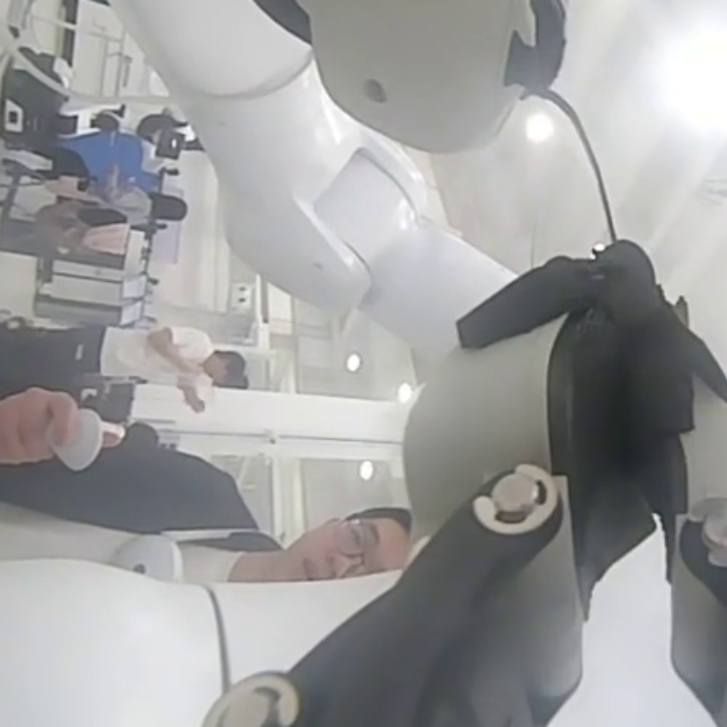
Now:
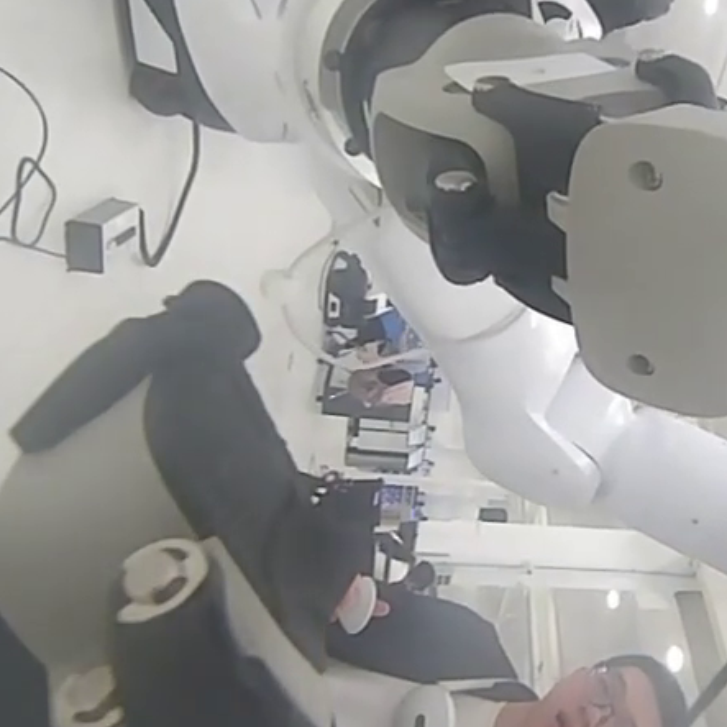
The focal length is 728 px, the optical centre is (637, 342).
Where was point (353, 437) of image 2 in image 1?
[45, 282]
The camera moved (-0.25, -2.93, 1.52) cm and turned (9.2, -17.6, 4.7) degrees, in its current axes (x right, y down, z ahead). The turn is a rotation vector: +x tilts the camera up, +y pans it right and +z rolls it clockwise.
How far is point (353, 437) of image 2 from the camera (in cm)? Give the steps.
In image 1: (45, 282)
Lens distortion: small
Corrected for the turn = (45, 282) rotated by (-9.2, 17.6, -4.7) degrees = (350, 433)
Parallax in y = 433 - 437 = -4 px, too small to triangulate
Estimated depth: about 525.6 cm
